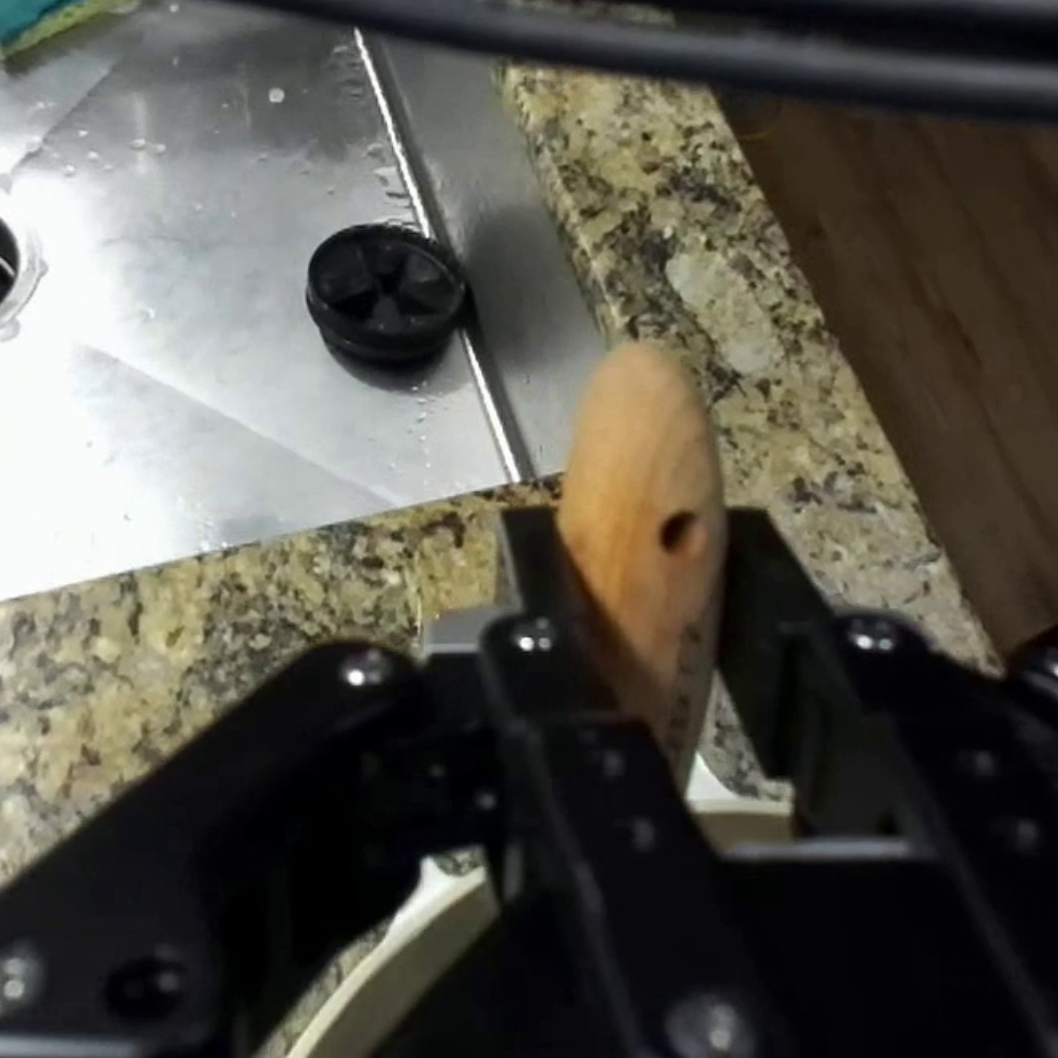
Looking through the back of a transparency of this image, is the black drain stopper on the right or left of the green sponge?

Left

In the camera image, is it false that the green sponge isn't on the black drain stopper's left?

Yes

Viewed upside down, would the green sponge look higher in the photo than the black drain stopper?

No

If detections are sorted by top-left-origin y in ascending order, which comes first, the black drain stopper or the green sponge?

The green sponge

